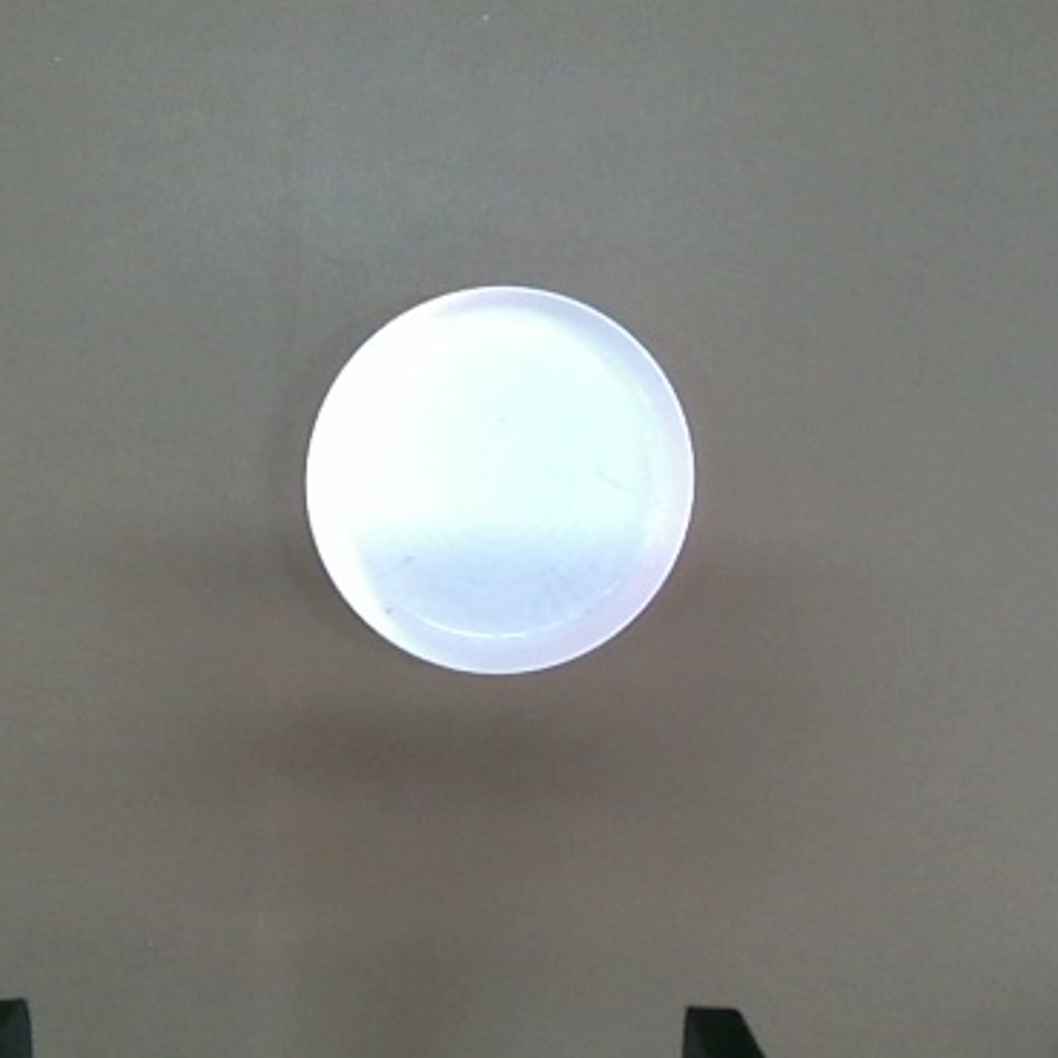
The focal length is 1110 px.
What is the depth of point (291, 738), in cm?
57.9
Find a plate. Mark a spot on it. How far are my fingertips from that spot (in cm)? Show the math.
Where the fingertips would meet: pixel (366, 1033), depth ≈ 16.4 cm
Plate: pixel (500, 460), depth ≈ 54.2 cm
Ahead = object depth - fingertip depth = 54.2 - 16.4 = 37.8 cm
Right of the fingertips ≈ 4.0 cm
Down from the fingertips ≈ -14.2 cm
Straight-line distance = √(ahead² + right² + down²) = √(37.8² + 4.0² + (-14.2)²) = 40.6 cm
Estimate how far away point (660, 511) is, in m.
0.543
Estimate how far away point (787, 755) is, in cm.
58.6
